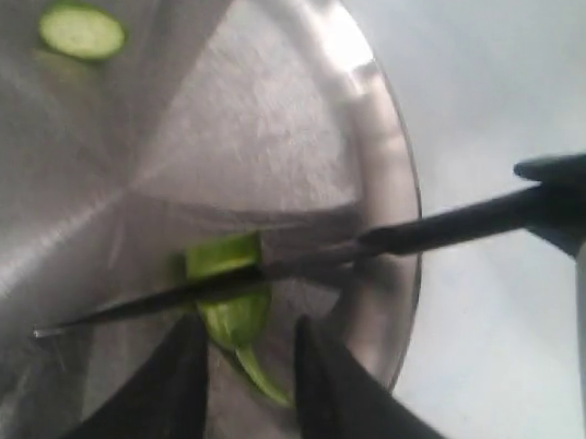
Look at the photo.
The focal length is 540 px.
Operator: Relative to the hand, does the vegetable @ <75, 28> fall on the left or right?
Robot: left
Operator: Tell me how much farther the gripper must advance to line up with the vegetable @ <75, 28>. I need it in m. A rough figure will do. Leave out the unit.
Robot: 0.08
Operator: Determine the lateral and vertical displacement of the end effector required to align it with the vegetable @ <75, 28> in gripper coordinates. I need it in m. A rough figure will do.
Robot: left 0.06 / up 0.07
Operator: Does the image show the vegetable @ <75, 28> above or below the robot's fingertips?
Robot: above
